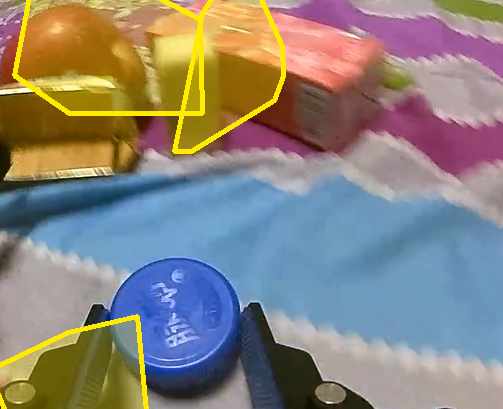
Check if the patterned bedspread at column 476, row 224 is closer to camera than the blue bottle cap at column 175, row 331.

No

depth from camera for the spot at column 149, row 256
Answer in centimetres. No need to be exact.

About 15 cm

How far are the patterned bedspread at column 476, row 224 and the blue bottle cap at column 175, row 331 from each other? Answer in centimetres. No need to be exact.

About 13 cm

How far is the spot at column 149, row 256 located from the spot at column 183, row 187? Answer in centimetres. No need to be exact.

About 4 cm

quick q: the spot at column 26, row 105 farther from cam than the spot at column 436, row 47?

No

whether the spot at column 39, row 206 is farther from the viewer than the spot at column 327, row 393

Yes

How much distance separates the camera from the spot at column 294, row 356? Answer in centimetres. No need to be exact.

About 10 cm

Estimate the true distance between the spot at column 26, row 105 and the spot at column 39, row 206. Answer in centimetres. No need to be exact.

About 5 cm

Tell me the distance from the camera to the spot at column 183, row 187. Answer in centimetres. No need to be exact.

About 18 cm

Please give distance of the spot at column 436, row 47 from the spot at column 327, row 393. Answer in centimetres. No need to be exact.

About 25 cm

